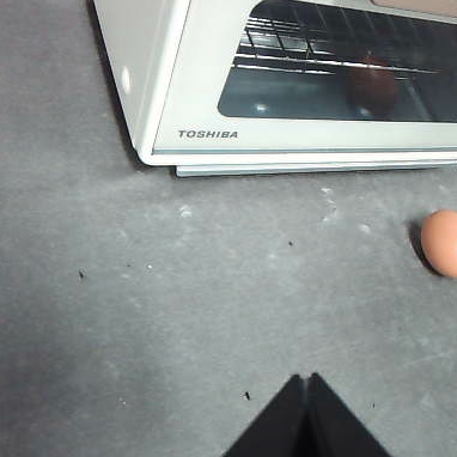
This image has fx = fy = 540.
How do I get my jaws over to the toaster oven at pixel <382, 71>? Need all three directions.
Right: 5 cm, up: 6 cm, forward: 28 cm

